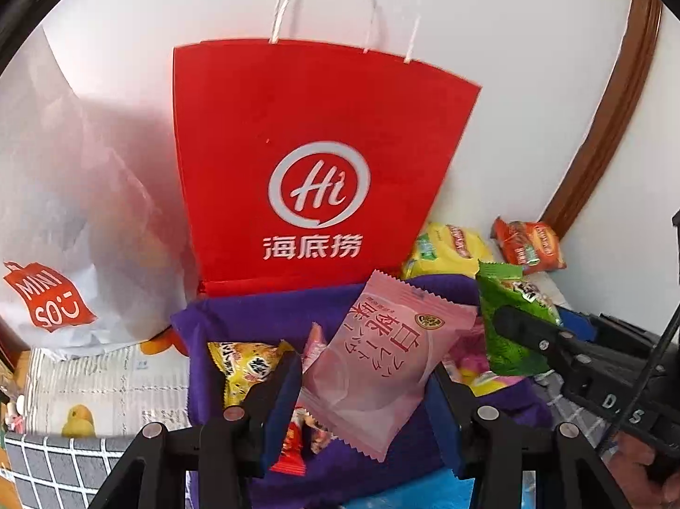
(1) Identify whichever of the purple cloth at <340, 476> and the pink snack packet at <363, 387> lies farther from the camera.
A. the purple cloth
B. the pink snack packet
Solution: A
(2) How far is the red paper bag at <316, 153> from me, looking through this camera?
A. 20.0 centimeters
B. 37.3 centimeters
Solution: A
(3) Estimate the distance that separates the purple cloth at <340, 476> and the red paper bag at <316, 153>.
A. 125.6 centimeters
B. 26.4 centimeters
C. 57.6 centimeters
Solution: B
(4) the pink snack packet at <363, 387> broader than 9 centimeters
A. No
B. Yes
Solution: A
